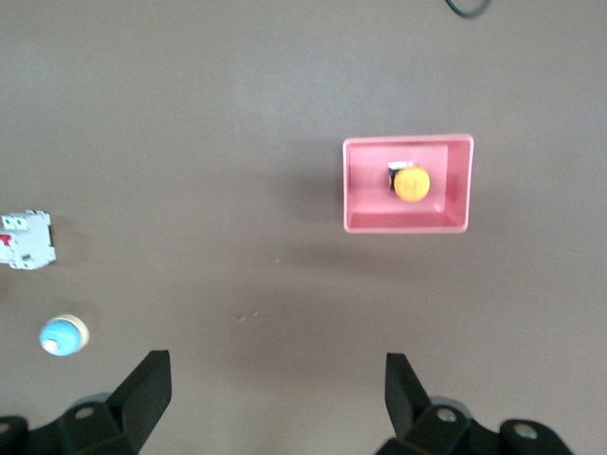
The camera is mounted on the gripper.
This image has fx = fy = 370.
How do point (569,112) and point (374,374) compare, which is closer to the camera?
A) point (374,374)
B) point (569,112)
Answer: B) point (569,112)
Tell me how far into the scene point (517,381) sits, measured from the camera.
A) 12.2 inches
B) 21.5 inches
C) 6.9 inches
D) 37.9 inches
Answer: B) 21.5 inches
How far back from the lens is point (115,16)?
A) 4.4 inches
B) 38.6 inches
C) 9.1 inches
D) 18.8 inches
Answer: D) 18.8 inches
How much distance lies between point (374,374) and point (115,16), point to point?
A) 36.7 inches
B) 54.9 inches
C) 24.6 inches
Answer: C) 24.6 inches
